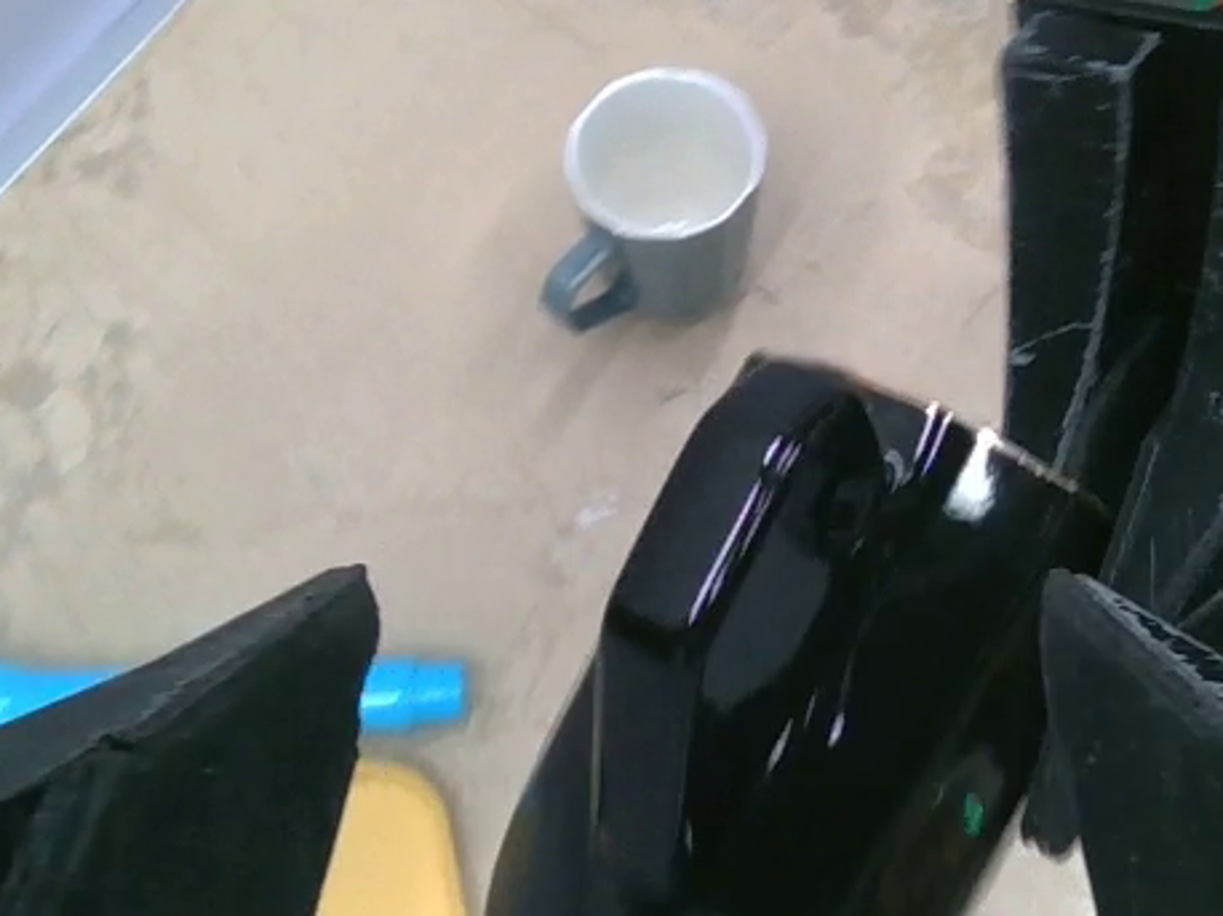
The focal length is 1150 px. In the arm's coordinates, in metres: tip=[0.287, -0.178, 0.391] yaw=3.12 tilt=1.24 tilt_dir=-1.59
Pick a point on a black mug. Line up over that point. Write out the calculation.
Black mug: at (786, 765)
Going straight down, the gripper lands at: (706, 596)
Gap right in the image ~ 0.010 m
Gap up in the image ~ -0.021 m
Image right, in the arm's axes = (cos(yaw), sin(yaw)) = (cos(3.12), sin(3.12)) = (-1.000, 0.022)
Image up, in the arm's axes = (-sin(yaw), cos(yaw)) = (-0.022, -1.000)
Move = gap right * image right + gap up * image up = 0.010 * (-1.000, 0.022) + (-0.021) * (-0.022, -1.000) = (-0.010, 0.021) m
New position = tip + move = (0.287, -0.178) + (-0.010, 0.021) = (0.277, -0.157) m
Length of the move = sqrt((-0.010)**2 + 0.021**2) = 0.023 m
Lined up already (within 0.02 m)? 0.023 >= 0.02, so no
